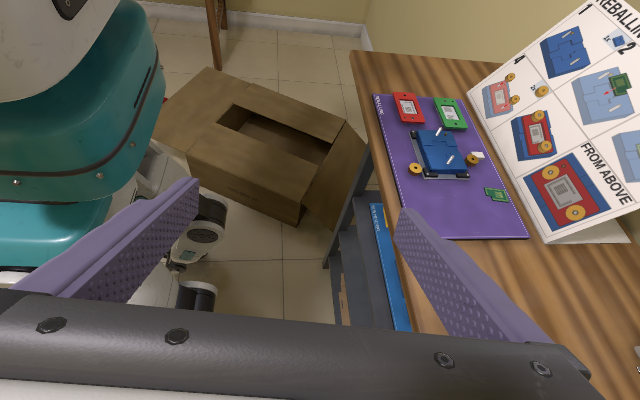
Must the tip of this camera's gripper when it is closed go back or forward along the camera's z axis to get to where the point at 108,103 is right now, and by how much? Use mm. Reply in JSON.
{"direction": "forward", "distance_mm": 128}

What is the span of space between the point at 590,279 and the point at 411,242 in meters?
0.566

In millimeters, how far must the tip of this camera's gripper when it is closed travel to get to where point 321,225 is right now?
1261

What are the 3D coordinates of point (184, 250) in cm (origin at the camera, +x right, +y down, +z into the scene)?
(-41.3, 15.4, 97.5)

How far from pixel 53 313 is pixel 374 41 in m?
2.393

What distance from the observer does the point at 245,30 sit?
2.264m

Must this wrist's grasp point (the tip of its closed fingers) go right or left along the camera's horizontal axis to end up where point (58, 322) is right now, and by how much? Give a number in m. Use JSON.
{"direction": "left", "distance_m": 0.040}

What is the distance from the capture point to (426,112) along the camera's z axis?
0.735 m

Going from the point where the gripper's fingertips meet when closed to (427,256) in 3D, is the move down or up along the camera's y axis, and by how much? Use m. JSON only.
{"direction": "down", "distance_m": 0.022}

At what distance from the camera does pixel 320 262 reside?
4.470 feet

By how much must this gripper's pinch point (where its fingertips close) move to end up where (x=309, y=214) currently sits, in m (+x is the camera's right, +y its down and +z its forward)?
(-0.037, 0.061, 1.280)

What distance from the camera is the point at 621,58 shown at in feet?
1.857

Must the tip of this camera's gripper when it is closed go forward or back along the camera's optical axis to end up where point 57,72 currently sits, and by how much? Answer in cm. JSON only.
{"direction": "forward", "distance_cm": 4.1}

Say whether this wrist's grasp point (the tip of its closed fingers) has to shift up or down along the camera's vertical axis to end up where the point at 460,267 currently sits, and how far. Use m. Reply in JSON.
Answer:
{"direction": "down", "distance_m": 0.023}

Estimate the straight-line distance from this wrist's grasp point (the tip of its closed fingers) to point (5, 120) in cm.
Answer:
30.0

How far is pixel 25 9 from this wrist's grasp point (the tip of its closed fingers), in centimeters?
22.8

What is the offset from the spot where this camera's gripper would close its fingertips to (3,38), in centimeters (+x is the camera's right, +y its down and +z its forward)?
(-19.4, -11.2, 0.1)

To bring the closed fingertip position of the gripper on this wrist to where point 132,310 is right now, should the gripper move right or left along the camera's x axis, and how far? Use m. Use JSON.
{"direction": "left", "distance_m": 0.029}

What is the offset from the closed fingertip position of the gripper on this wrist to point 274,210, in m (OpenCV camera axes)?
(-0.186, 0.039, 1.183)

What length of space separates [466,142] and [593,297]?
0.358m
